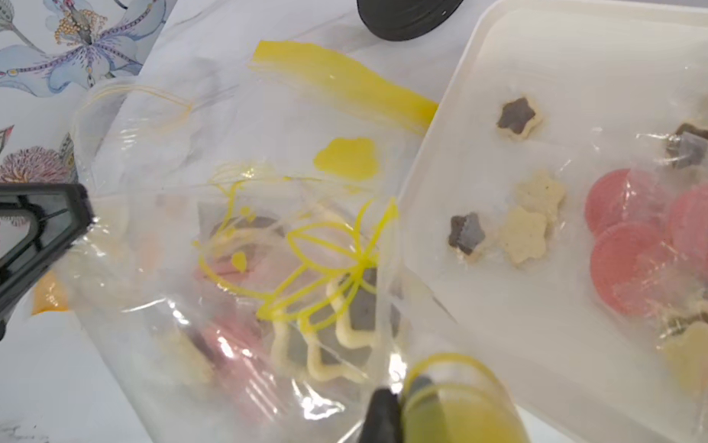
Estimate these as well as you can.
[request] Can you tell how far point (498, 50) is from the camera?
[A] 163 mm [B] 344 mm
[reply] [B]
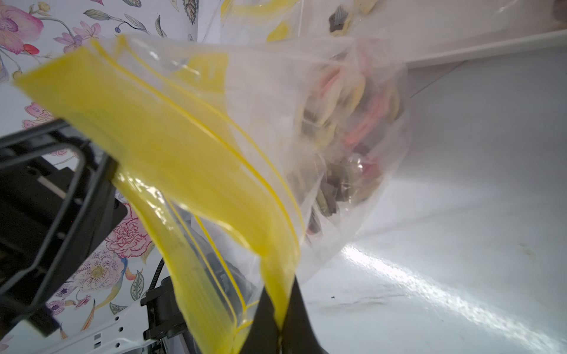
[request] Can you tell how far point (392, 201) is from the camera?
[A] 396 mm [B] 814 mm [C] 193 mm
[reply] [C]
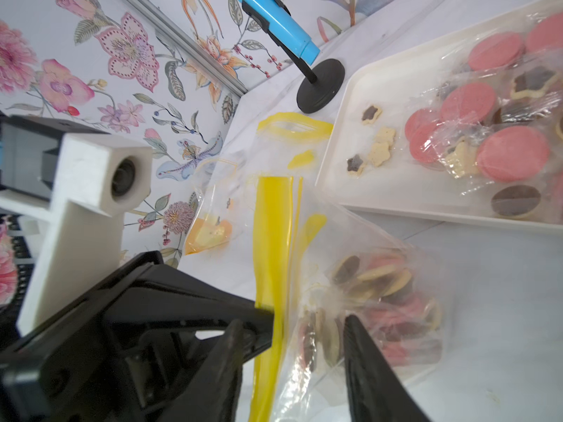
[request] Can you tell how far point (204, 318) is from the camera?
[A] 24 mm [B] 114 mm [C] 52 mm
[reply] [B]
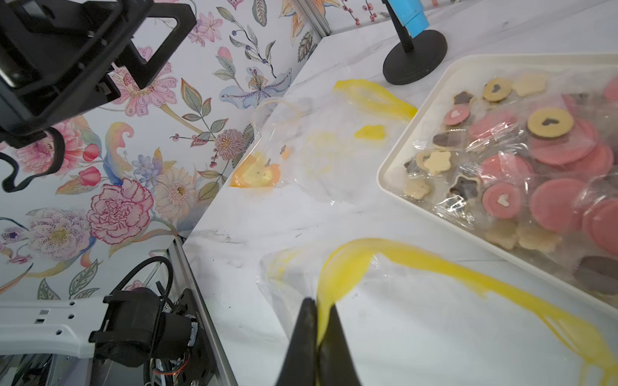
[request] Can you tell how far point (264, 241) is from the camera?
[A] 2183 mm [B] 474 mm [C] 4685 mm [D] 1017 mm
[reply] [B]
